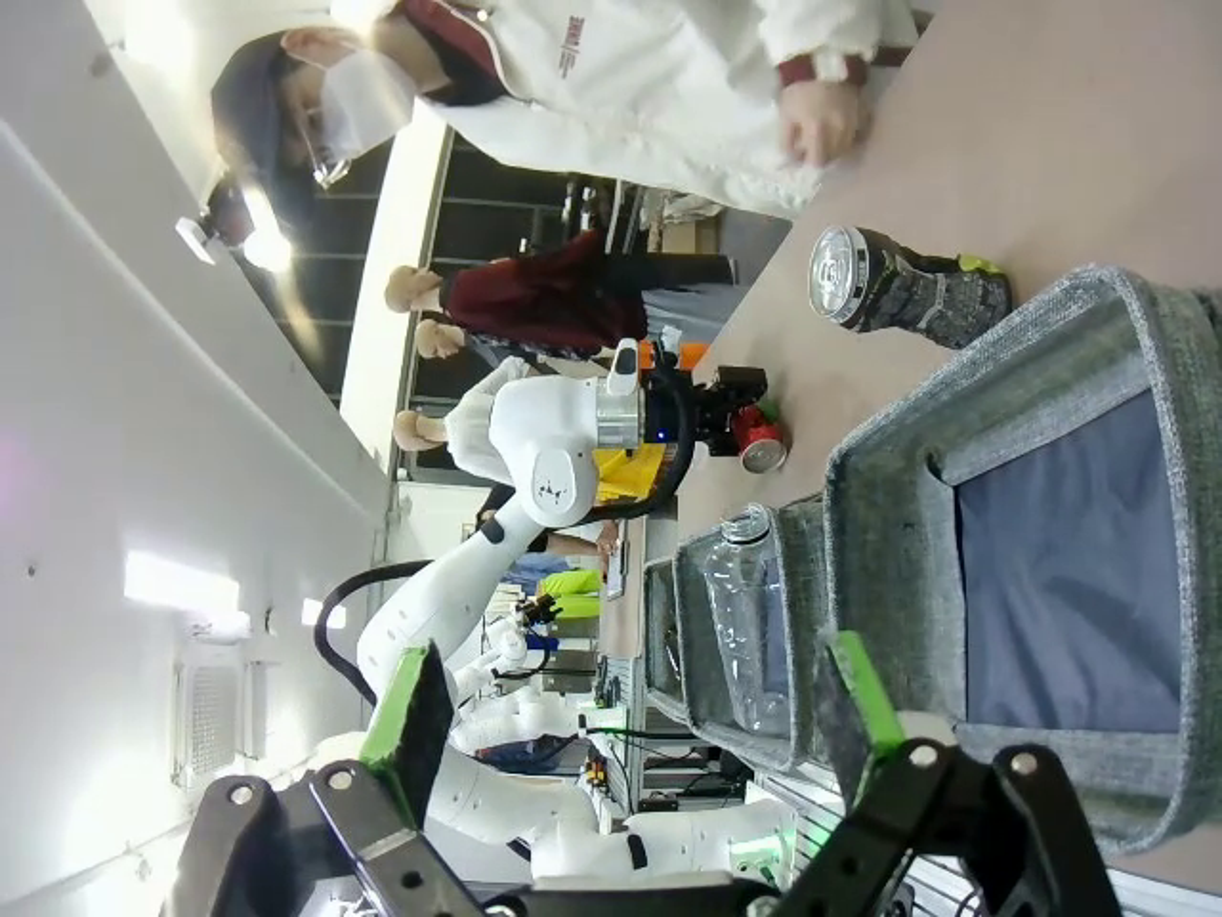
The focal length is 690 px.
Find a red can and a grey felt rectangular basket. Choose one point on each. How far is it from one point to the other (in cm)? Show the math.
Red can: pixel (760, 440), depth ≈ 76.9 cm
Grey felt rectangular basket: pixel (1104, 335), depth ≈ 26.0 cm
Offset in the image plane ≈ 6.6 cm
Depth offset = 76.9 - 26.0 = 50.9 cm
Straight-line distance = √(offset in the image plane² + depth offset²) = √(6.6² + 50.9²) = 51.3 cm
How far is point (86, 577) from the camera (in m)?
1.790
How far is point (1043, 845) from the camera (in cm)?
6.8
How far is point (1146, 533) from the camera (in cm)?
25.9
